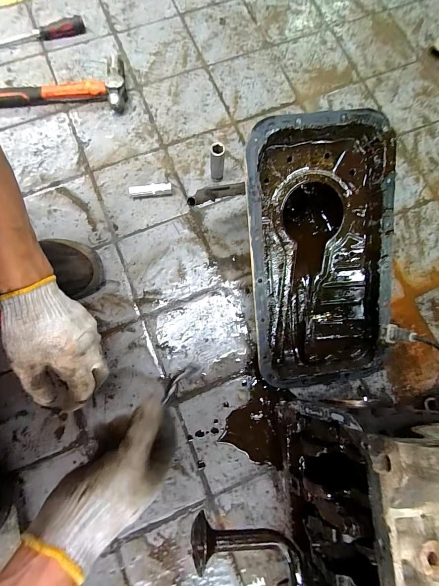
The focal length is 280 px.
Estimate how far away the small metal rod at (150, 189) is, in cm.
53.7
